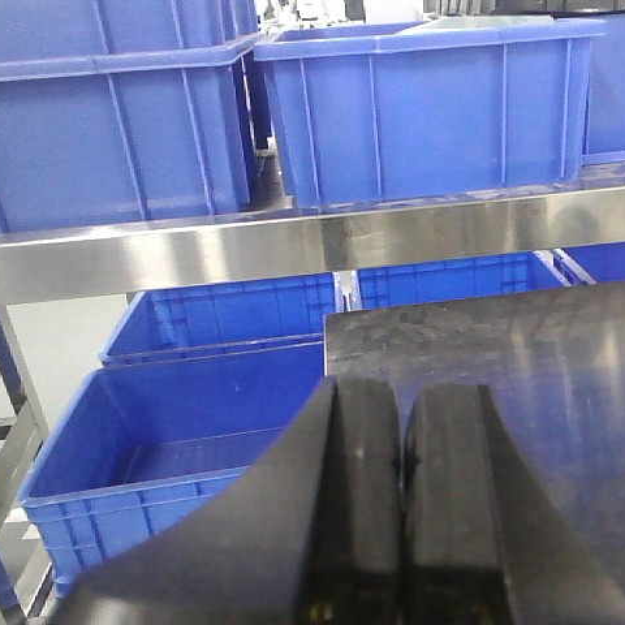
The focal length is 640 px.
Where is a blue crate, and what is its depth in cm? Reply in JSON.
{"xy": [155, 436], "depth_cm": 122.5}
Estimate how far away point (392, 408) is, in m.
0.108
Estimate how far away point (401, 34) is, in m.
0.622
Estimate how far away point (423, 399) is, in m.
0.107
